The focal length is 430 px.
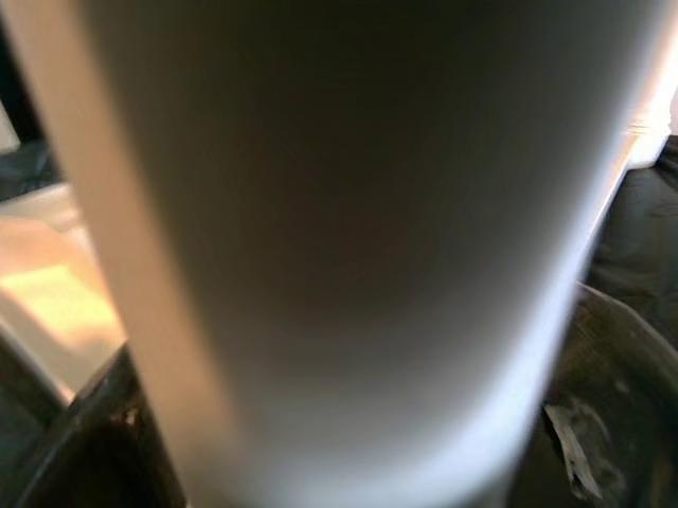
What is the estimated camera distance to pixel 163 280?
49 mm

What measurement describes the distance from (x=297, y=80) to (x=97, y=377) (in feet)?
0.180

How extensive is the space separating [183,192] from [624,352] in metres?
0.057

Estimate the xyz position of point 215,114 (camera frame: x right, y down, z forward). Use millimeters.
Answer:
(-11, -12, 37)

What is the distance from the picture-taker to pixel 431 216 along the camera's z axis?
38 mm

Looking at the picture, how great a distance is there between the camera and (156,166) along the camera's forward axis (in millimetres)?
47

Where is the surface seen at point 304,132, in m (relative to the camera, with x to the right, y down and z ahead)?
(-0.003, -0.009, 0.034)

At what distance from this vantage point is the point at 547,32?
0.114 feet

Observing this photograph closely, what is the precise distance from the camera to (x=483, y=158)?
37 millimetres

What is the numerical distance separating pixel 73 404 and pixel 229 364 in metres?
0.032

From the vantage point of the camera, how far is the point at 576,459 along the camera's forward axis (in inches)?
2.53

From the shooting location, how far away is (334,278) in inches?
1.62

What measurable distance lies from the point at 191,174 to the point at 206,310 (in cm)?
1.5

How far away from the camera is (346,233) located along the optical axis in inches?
1.51

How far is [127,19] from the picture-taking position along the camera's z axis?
4.0cm

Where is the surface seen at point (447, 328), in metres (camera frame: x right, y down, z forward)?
(0.012, 0.009, 0.047)

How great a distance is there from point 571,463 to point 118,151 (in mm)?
78

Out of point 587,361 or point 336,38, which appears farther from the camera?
point 587,361

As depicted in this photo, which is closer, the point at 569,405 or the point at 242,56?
the point at 242,56
